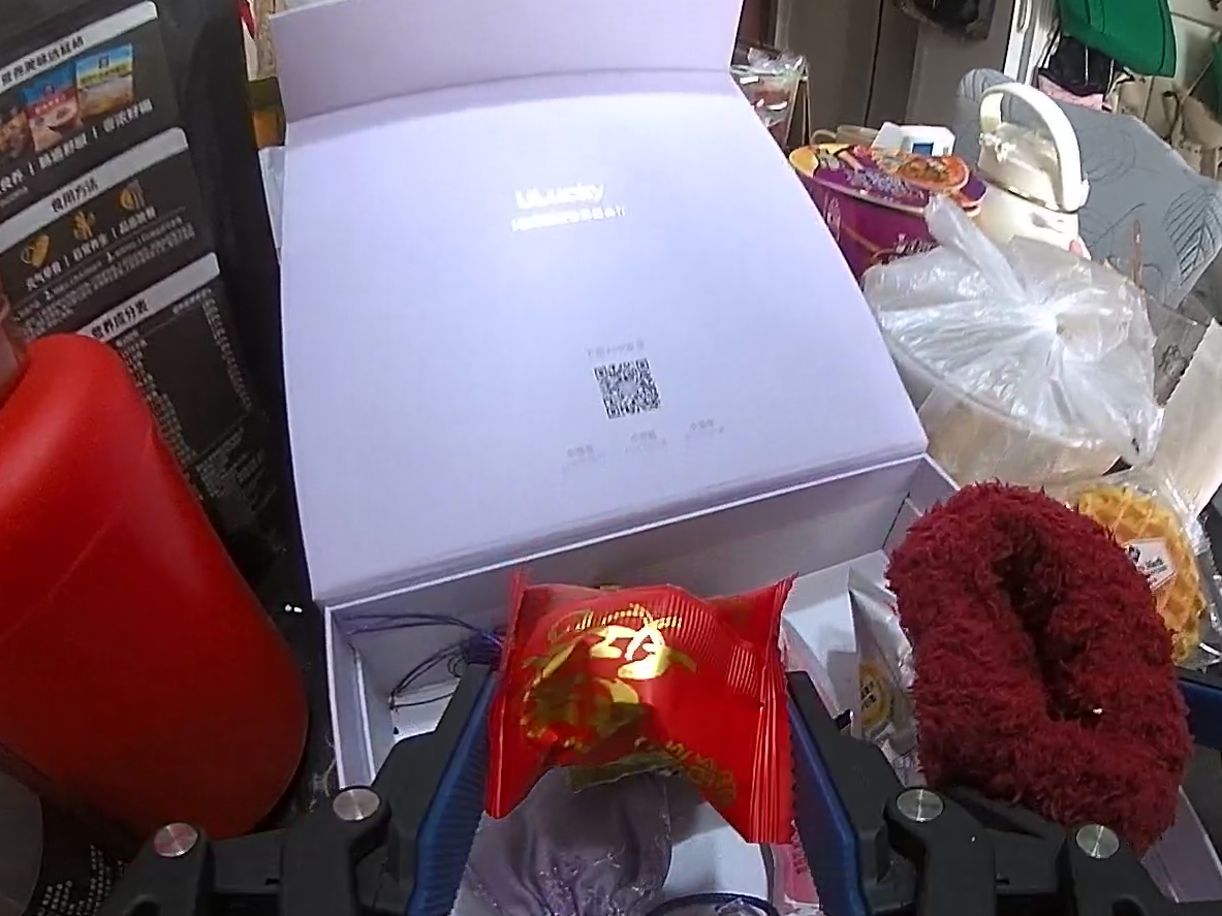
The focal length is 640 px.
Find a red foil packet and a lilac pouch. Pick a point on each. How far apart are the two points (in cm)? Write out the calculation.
Red foil packet: at (634, 697), depth ≈ 9.1 cm
Lilac pouch: at (583, 862), depth ≈ 12.8 cm
Offset in the image plane ≈ 5.3 cm
Depth offset = 12.8 − 9.1 = 3.7 cm
Distance = √(offset in the image plane² + depth offset²) = √(5.3² + 3.7²) = 6.5 cm
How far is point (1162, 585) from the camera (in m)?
0.190
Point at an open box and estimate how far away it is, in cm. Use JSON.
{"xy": [366, 707], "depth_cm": 17.5}
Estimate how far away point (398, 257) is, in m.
0.204
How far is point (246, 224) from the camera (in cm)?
17.8
